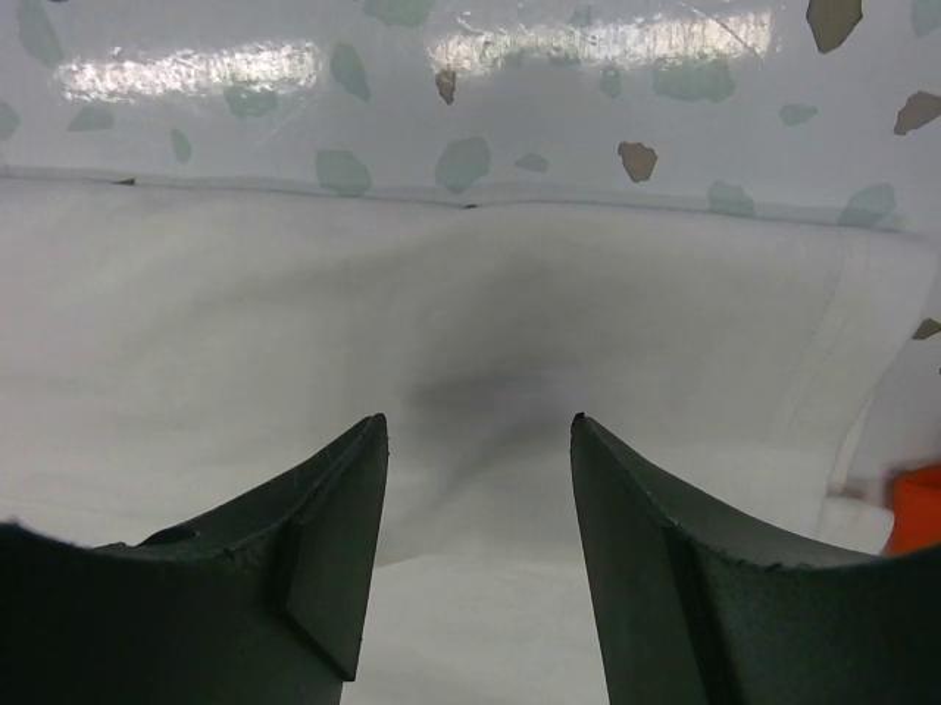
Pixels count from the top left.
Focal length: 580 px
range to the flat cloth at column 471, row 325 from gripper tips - 3.3 centimetres
